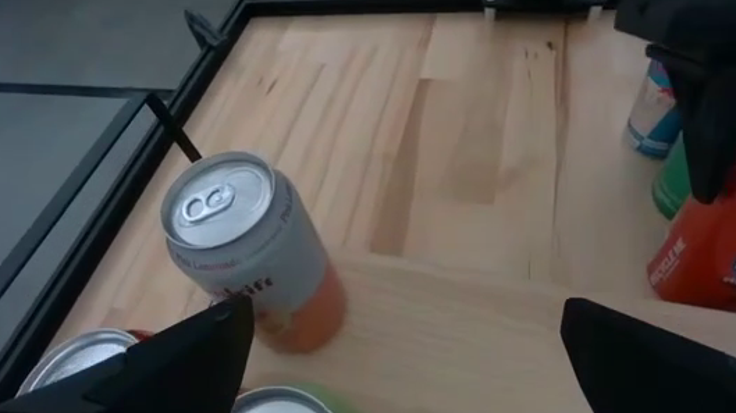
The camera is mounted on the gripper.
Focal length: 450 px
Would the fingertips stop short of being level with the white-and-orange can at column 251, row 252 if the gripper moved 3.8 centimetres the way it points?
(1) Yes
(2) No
(1) Yes
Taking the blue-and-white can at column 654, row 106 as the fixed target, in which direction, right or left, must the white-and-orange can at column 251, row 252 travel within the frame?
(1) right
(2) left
(1) right
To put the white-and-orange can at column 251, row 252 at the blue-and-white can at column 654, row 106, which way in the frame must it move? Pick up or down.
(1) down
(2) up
(2) up
